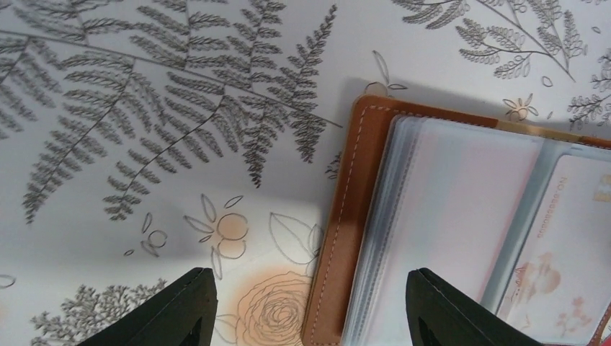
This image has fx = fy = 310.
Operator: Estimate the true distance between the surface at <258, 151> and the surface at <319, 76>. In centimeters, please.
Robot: Close to 3.1 cm.
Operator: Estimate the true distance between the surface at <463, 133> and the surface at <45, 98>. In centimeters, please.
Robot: Close to 13.0 cm.
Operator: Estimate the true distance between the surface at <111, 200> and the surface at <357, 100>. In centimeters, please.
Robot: Close to 8.4 cm.
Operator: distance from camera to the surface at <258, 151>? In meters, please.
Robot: I'd say 0.102 m.
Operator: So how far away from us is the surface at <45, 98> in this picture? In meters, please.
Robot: Roughly 0.083 m.
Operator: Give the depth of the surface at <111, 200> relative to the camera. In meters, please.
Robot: That's 0.095 m.
